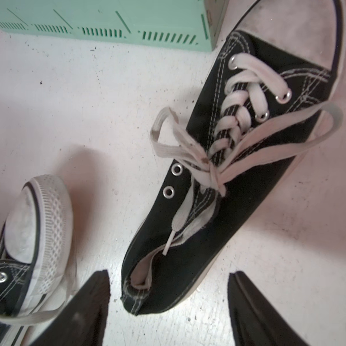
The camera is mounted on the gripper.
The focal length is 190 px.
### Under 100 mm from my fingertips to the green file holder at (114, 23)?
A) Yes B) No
B

